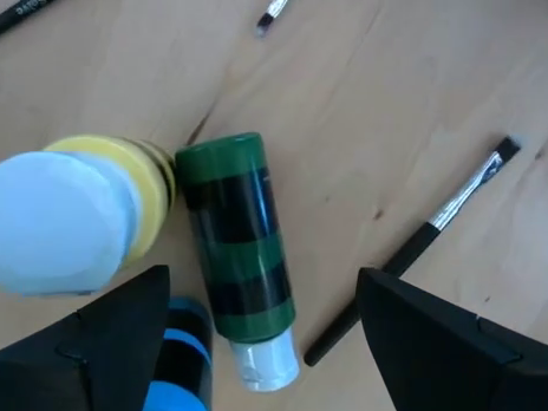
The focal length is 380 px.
<question>If the robot finishes with the green bottle at (x=237, y=241) and moves on to the yellow bottle at (x=76, y=213), is its sideways motion in the image to the right or left?</question>
<answer>left</answer>
<question>From the camera's view, which way should the yellow bottle at (x=76, y=213) be slid if it is meant to get closer to the green bottle at (x=237, y=241) sideways: left or right?</question>
<answer>right</answer>
<question>If the green bottle at (x=237, y=241) and the yellow bottle at (x=76, y=213) were towed in a line straight toward the camera, would the yellow bottle at (x=76, y=213) be in front?</question>
<answer>yes</answer>
<question>Of the statements the yellow bottle at (x=76, y=213) is nearer or the blue bottle at (x=177, y=378) is nearer, regarding closeness to the lens, which one is an error?</question>
<answer>the blue bottle is nearer</answer>
<question>Would cropping away the right half of this picture keep the blue bottle at (x=177, y=378) in view?</question>
<answer>yes</answer>
